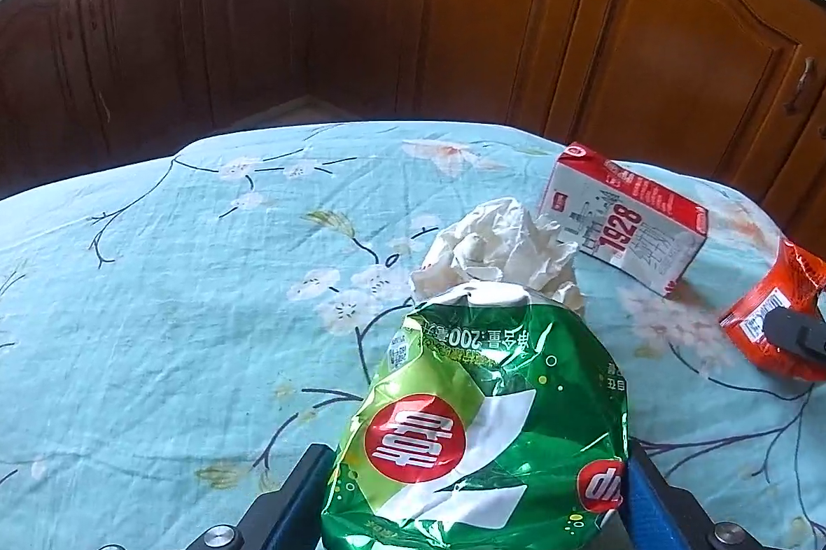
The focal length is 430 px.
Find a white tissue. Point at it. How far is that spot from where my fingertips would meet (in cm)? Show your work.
Where the fingertips would meet: at (473, 447), depth ~ 13.1 cm
White tissue: at (497, 241), depth ~ 15.2 cm
Ahead = object depth - fingertip depth = 15.2 - 13.1 = 2.1 cm
Right of the fingertips ~ 0.8 cm
Down from the fingertips ~ -6.8 cm
Total distance = sqrt(ahead**2 + right**2 + down**2) = sqrt(2.1**2 + 0.8**2 + (-6.8)**2) = 7.2 cm
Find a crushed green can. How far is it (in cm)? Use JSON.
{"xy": [481, 456], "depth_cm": 10.0}
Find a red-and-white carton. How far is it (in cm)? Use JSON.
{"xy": [626, 220], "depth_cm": 20.7}
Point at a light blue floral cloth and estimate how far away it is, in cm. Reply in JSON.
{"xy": [159, 330], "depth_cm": 15.7}
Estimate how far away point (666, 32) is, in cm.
55.3
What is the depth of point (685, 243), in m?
0.194
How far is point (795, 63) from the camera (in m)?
0.435
